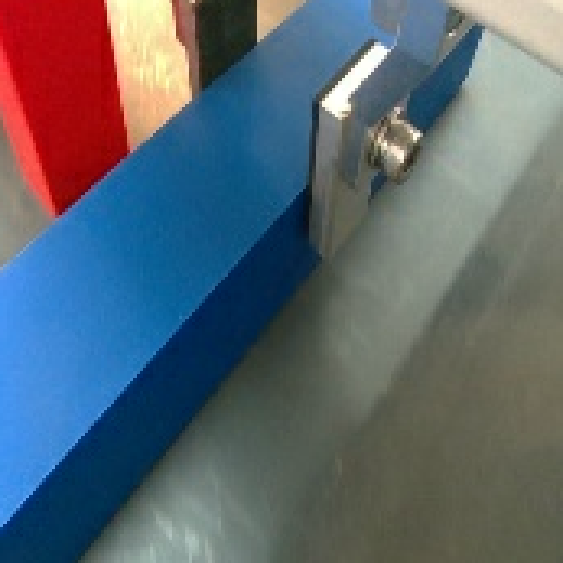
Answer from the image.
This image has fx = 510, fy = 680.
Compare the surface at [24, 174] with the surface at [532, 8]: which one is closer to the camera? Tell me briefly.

The closer one is the surface at [532, 8].

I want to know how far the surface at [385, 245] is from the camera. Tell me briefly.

Approximately 16.9 centimetres.

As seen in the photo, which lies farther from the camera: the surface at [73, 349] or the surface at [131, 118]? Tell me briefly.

The surface at [131, 118], I'd say.

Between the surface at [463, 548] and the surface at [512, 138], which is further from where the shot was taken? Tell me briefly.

It would be the surface at [512, 138].

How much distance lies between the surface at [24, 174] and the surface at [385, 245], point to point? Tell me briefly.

The distance is about 12.2 centimetres.

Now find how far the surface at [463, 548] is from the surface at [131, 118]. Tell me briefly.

Close to 14.8 centimetres.

